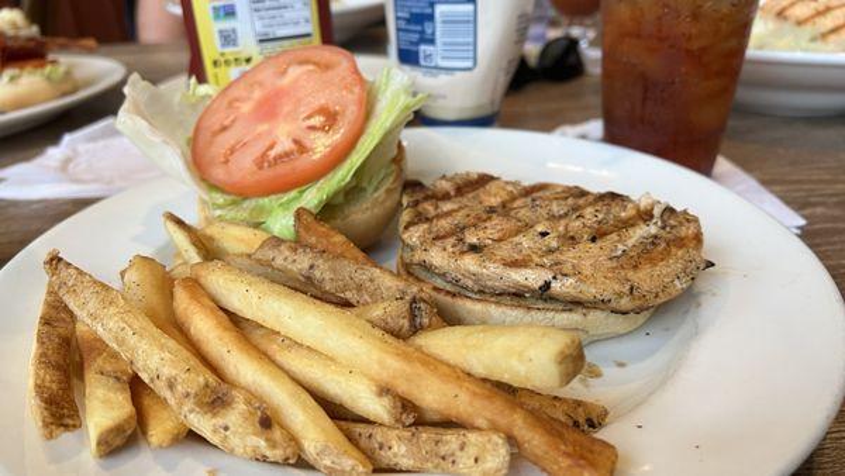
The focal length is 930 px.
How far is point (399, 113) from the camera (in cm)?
41.2
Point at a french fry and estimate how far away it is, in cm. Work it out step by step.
Pixel: (173, 369)
Opposite edges: (44, 262), (295, 459)
Apparent size = √((295 - 44)² + (459 - 262)²) = 319 px
True size ≈ 9.5 cm
Distance = focal length · true size / apparent size = 930 · 9.5 / 319 = 27.7 cm
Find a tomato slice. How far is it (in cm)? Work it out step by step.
Pixel: (282, 123)
Opposite edges: (200, 173), (359, 73)
Apparent size = √((359 - 200)² + (173 - 73)²) = 188 px
True size ≈ 8.2 cm
Distance = focal length · true size / apparent size = 930 · 8.2 / 188 = 40.6 cm
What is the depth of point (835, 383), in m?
0.28
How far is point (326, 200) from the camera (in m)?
0.40
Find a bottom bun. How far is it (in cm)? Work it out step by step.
Pixel: (527, 316)
Opposite edges: (400, 273), (637, 327)
Apparent size = √((637 - 400)² + (327 - 273)²) = 243 px
True size ≈ 8.6 cm
Distance = focal length · true size / apparent size = 930 · 8.6 / 243 = 32.9 cm
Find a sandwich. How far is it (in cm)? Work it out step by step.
Pixel: (544, 252)
Opposite edges: (400, 238), (707, 266)
Apparent size = √((707 - 400)² + (266 - 238)²) = 308 px
True size ≈ 11.1 cm
Distance = focal length · true size / apparent size = 930 · 11.1 / 308 = 33.5 cm
